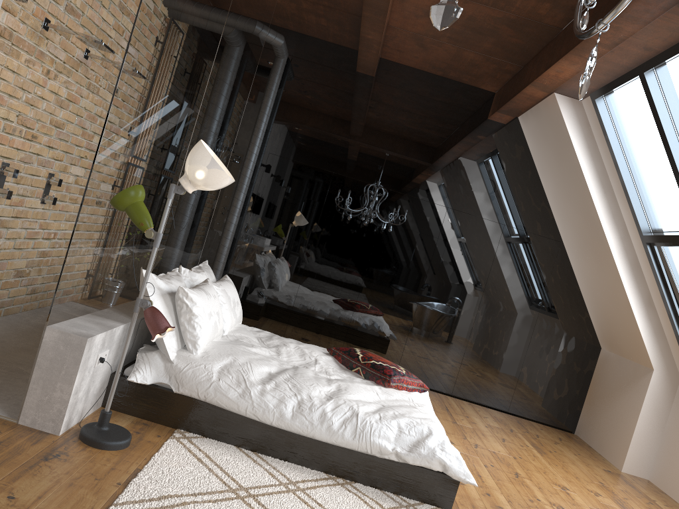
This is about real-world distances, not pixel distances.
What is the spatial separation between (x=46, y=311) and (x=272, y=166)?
2.73 metres

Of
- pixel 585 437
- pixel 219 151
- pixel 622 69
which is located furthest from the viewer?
pixel 585 437

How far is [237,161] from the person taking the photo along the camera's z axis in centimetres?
651

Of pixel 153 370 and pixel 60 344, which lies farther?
pixel 153 370

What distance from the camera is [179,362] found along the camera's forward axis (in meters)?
3.38

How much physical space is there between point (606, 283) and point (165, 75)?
457 cm

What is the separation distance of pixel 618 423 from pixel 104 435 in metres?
4.92

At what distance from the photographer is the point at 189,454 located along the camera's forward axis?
306 centimetres

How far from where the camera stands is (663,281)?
17.0 ft

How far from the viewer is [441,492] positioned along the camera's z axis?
336 centimetres

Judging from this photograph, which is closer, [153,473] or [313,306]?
[153,473]

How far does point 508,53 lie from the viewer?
5.31 m

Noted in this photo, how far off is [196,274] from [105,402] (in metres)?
1.26

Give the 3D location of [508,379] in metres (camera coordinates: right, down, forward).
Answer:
(1.89, 1.40, 6.57)

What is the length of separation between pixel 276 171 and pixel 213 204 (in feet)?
3.97

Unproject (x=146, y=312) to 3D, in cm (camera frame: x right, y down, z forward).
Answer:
(-96, 29, 292)

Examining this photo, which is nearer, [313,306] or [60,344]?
[60,344]

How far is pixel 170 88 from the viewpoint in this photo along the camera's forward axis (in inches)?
138

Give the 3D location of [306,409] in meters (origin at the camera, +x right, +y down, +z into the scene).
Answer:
(-0.19, 0.89, 3.37)

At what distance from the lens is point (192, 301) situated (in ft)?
11.4

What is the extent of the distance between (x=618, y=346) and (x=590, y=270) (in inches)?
33.5

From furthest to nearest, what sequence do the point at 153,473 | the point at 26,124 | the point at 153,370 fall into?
the point at 26,124, the point at 153,370, the point at 153,473

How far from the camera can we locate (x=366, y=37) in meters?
5.36
